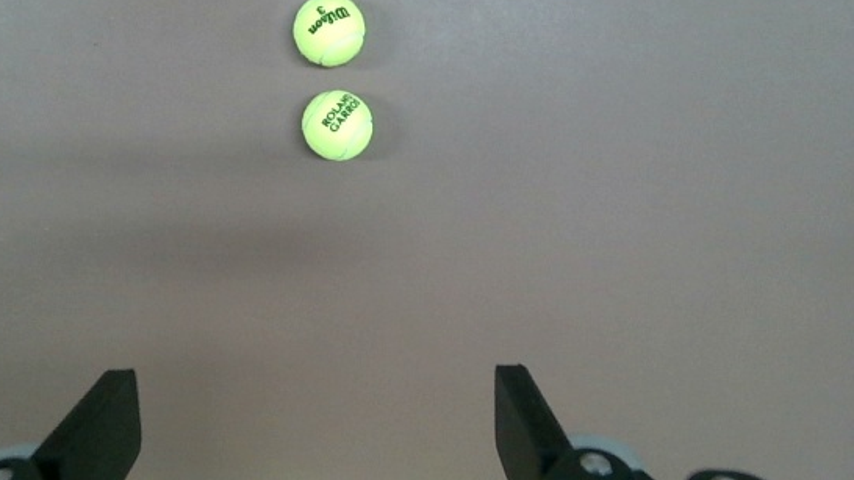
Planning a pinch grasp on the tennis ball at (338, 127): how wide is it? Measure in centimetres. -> 6.6 centimetres
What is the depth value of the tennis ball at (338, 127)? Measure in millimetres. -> 570 millimetres
